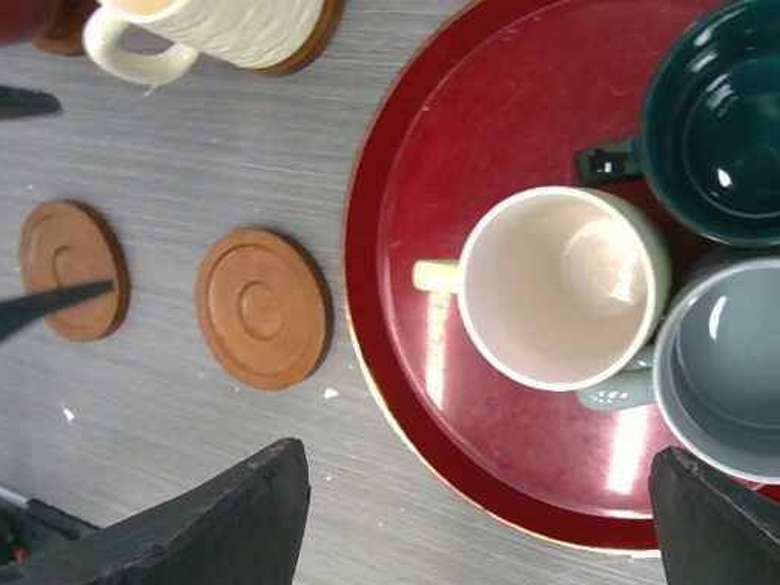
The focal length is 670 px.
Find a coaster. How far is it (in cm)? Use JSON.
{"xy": [261, 284], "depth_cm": 44.4}
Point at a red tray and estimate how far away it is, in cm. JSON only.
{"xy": [519, 88], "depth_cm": 35.3}
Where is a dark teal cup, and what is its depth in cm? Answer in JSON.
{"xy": [759, 152], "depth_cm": 31.0}
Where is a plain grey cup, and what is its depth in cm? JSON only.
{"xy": [773, 372], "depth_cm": 33.1}
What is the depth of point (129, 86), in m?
0.456
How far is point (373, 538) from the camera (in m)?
0.469
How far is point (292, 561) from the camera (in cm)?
14.0
